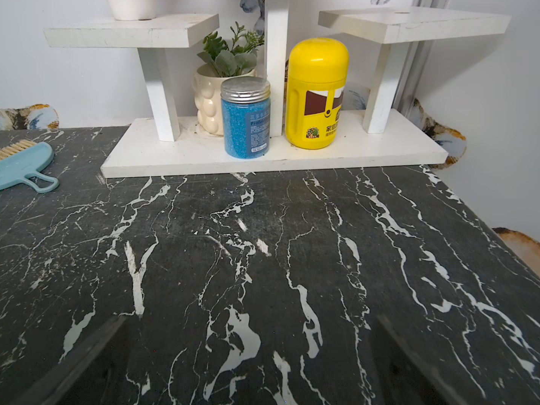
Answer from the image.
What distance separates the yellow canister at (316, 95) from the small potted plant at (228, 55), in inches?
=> 5 in.
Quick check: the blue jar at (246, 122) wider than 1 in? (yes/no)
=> Yes.
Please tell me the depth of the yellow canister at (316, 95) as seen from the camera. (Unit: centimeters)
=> 31 cm.
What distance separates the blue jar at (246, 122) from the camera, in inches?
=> 12 in.
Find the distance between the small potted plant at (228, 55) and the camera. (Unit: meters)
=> 0.34 m.
